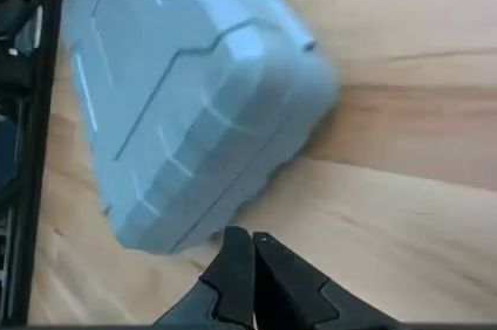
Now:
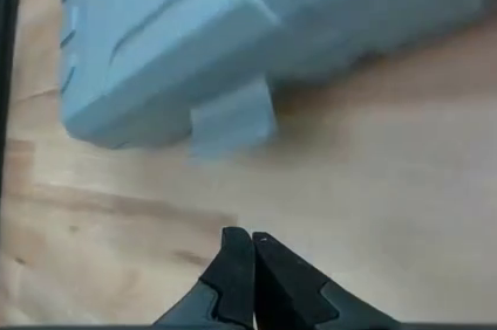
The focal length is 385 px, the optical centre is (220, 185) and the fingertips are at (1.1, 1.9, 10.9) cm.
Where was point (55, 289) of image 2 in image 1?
[86, 268]
